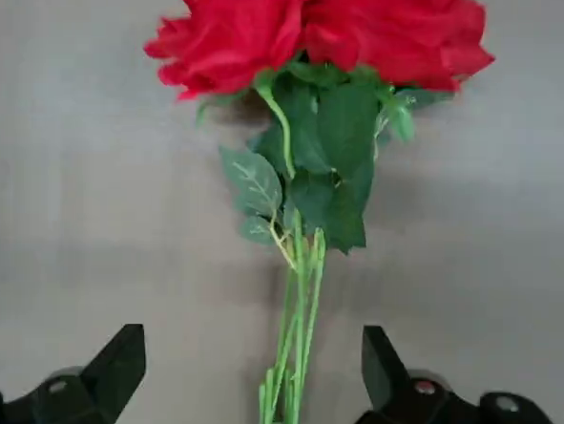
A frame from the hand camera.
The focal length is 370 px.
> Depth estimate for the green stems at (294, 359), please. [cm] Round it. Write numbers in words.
thirty-one centimetres
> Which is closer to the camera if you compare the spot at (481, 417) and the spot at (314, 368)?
the spot at (481, 417)
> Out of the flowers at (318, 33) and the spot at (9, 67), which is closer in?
the flowers at (318, 33)
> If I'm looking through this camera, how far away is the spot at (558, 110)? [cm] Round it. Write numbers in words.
twenty-nine centimetres
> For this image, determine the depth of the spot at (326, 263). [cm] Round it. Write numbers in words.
thirty centimetres
